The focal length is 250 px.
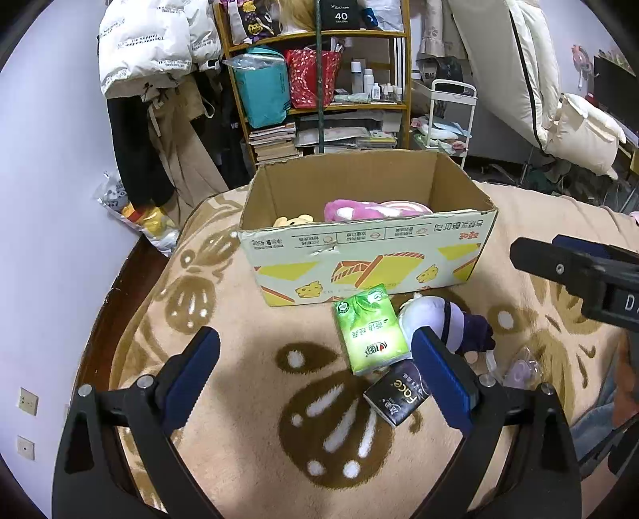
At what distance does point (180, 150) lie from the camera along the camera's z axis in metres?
0.796

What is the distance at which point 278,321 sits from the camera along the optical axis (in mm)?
266

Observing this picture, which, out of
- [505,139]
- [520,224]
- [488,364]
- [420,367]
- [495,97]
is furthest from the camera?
[505,139]

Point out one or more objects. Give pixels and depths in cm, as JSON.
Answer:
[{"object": "green tissue pack", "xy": [370, 331], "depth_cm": 20.7}, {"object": "beige patterned blanket", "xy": [248, 331], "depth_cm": 26.4}, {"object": "open cardboard box", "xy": [372, 256], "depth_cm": 21.9}, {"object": "black tissue pack", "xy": [399, 395], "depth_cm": 18.5}]

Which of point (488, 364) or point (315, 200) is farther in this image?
point (315, 200)

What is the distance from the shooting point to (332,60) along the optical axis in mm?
689

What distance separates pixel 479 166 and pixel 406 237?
1.475 m

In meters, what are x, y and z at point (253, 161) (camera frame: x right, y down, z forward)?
(-0.272, -0.426, 0.982)

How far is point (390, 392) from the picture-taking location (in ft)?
0.620

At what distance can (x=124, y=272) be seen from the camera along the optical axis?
88.9 centimetres

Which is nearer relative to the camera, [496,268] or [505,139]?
[496,268]

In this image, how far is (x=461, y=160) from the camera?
0.914m

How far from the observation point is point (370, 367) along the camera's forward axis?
0.195m

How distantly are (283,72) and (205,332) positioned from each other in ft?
3.079

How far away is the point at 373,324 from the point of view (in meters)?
0.210

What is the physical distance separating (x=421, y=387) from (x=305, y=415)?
0.362ft

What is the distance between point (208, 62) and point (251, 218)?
782 millimetres

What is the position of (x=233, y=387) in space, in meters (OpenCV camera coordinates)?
(-0.086, 0.133, 0.223)
